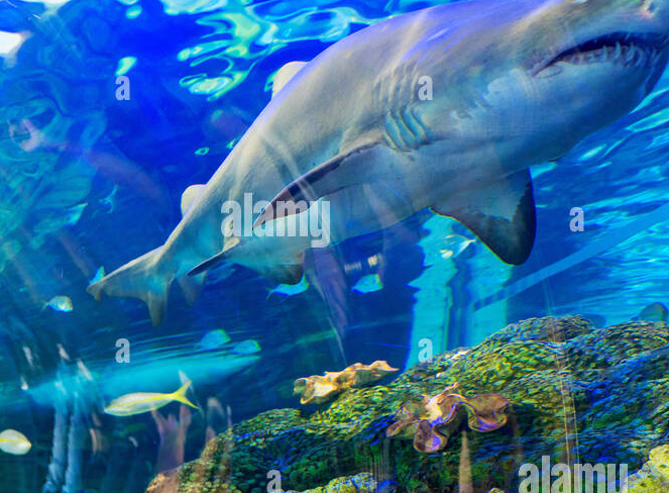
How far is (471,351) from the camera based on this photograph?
685 centimetres

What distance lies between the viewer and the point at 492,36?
3953 millimetres

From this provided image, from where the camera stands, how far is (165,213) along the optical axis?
29.9ft

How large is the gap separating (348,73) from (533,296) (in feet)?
49.9

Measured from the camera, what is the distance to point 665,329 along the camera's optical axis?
653cm

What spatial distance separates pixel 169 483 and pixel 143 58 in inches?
208

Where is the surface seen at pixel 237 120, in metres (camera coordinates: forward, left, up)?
(9.09, 1.48, 1.86)

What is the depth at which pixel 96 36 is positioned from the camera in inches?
293

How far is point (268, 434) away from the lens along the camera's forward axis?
618cm

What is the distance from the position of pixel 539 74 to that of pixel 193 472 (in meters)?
4.60

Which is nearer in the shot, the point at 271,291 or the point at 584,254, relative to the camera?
the point at 271,291

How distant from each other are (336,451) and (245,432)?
1376mm

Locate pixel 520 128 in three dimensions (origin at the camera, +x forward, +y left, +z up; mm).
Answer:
(4155, -1187, 758)

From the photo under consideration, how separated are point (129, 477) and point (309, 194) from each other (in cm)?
593

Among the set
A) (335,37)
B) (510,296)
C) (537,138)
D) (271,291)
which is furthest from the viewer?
(510,296)

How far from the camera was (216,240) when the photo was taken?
573 cm

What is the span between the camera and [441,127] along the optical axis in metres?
4.25

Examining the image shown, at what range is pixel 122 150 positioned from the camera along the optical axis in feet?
28.4

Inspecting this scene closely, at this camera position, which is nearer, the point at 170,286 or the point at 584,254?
the point at 170,286

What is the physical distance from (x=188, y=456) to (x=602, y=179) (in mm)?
10654

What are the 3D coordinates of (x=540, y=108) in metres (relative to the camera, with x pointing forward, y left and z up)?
(4.03, -1.27, 0.86)

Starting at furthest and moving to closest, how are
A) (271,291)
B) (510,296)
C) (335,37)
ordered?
(510,296) > (271,291) > (335,37)
